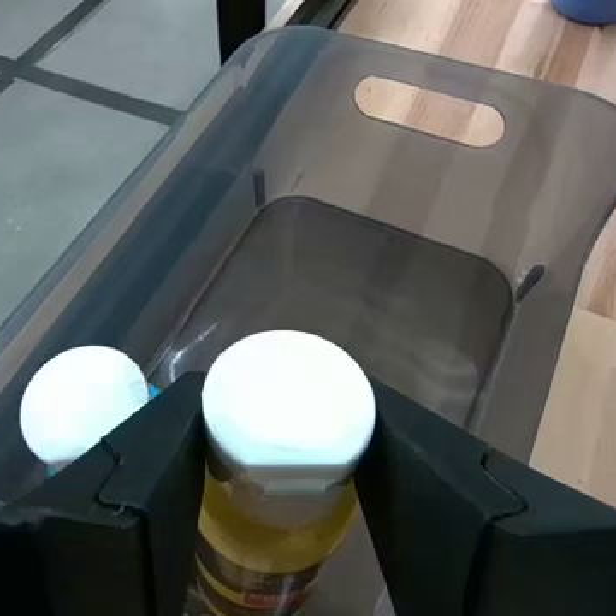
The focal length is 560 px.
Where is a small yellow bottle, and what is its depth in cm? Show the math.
Location: (288, 396)
Endpoints: (207, 470), (349, 477)
Apparent size = √((349 − 207)² + (477 − 470)²) = 142 px
Real size ≈ 2.3 cm
Distance = focal length × real size ÷ apparent size = 560 × 2.3 ÷ 142 = 9.1 cm
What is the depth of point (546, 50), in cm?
32.3
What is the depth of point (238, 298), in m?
0.247
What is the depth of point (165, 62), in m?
1.768
